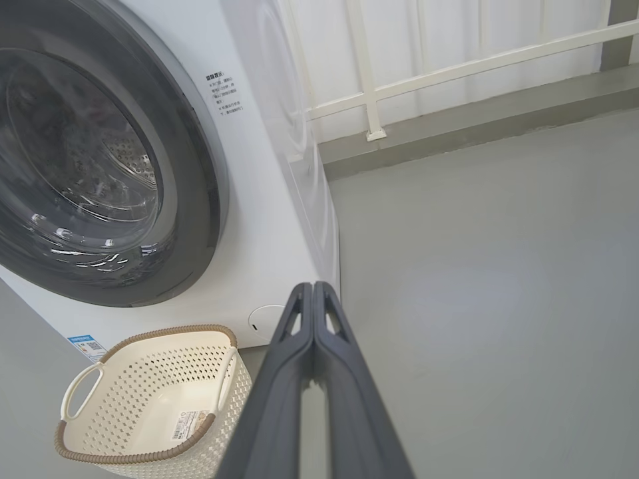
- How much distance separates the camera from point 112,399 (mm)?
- 555 mm
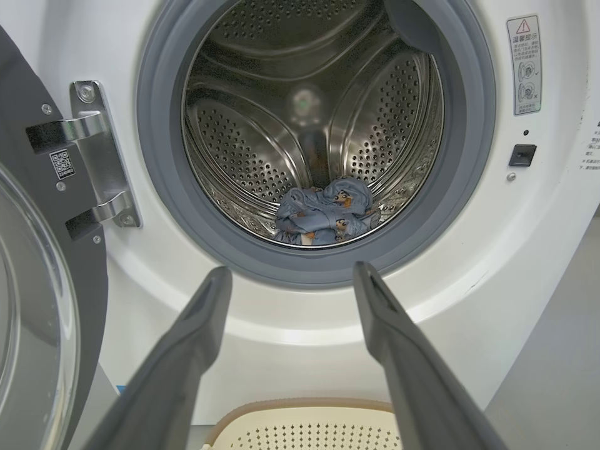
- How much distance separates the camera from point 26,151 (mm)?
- 193 mm
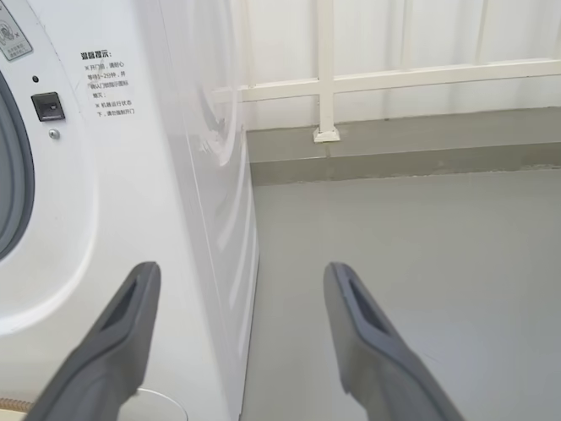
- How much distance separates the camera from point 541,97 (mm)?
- 1147 mm
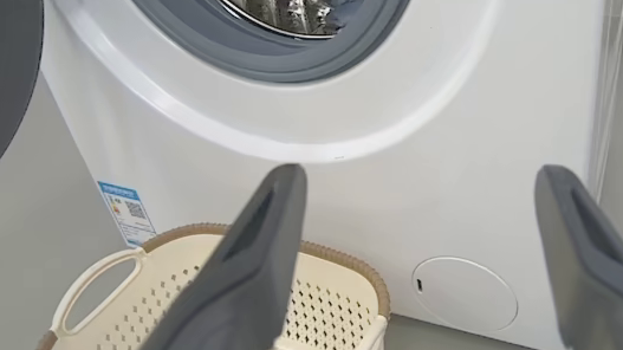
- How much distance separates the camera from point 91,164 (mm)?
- 734 mm
